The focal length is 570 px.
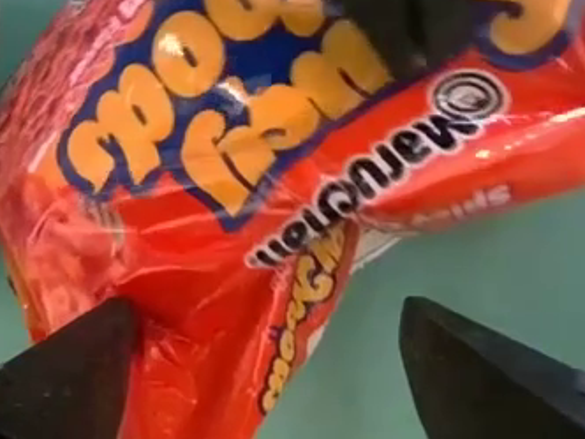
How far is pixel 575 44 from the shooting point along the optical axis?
8.3 cm

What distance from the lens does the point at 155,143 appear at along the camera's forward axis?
0.314ft

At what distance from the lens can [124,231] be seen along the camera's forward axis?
0.098 meters

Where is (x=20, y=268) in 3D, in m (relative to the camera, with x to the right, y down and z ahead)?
(-0.054, 0.010, 0.109)

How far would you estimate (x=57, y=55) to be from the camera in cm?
11.1

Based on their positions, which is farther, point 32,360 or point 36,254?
point 36,254

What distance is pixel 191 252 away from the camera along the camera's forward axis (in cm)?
9.5

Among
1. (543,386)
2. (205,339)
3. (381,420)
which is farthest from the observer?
(381,420)

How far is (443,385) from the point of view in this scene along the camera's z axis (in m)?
0.092

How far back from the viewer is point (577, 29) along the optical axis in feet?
0.269

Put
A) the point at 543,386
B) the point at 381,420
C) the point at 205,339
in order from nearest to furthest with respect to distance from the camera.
the point at 543,386, the point at 205,339, the point at 381,420

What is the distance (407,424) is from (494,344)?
4.5 cm

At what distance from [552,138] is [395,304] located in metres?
0.054

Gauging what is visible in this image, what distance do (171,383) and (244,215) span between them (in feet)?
0.109

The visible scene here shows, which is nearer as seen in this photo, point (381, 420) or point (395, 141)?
point (395, 141)

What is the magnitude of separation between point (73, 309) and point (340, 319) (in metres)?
0.059

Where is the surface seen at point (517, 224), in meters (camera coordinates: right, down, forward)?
(0.045, 0.001, 0.121)

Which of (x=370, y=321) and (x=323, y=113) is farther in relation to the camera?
(x=370, y=321)

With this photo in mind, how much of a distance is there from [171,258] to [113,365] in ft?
0.065

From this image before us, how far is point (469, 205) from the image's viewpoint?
0.089 m

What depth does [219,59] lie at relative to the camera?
0.302ft

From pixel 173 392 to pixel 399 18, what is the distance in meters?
0.070

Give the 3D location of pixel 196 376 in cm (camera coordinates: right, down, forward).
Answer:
(-1.7, 2.7, 9.9)
